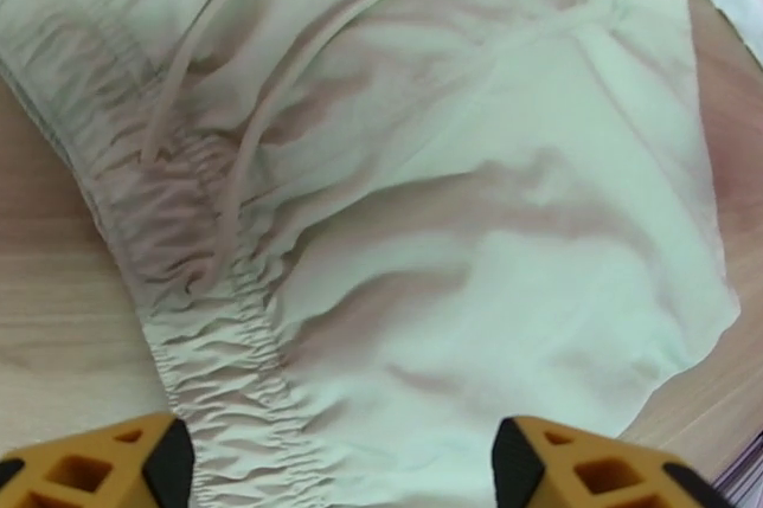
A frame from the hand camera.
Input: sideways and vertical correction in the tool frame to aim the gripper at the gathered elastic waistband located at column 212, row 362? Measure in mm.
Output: Left by 45 mm, then down by 42 mm.
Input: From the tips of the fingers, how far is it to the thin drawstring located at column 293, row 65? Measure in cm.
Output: ~15.4 cm.
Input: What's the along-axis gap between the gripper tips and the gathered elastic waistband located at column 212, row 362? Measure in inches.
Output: ~2.4 in.
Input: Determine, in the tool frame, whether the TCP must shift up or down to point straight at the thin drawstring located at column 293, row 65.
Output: Up.
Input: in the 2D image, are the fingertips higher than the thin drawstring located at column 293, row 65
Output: No.
